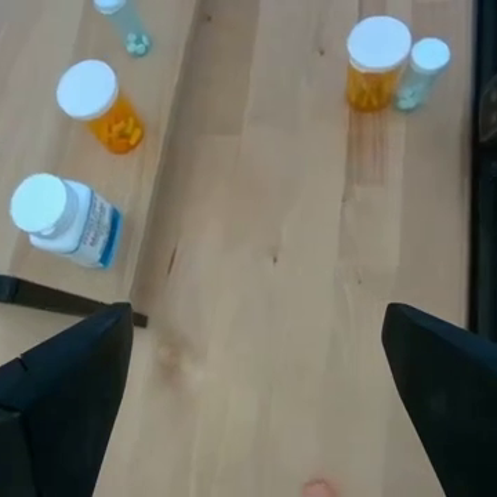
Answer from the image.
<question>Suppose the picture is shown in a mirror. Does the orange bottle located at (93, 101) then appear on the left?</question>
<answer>No</answer>
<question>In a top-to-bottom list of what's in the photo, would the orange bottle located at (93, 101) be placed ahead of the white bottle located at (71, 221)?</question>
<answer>Yes</answer>
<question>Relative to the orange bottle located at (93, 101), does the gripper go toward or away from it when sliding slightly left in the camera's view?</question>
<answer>Toward</answer>
